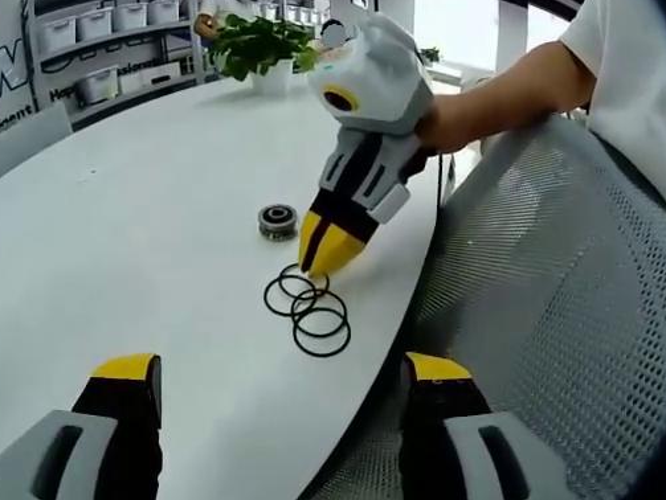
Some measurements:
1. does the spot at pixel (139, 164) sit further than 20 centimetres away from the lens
yes
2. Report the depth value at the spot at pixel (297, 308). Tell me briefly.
Maybe 22.4 centimetres.
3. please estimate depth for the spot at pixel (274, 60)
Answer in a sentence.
The spot at pixel (274, 60) sits about 70.9 centimetres away.
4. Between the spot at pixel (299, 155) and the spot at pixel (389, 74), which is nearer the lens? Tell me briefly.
The spot at pixel (389, 74), it seems.
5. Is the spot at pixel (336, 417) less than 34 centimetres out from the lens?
yes
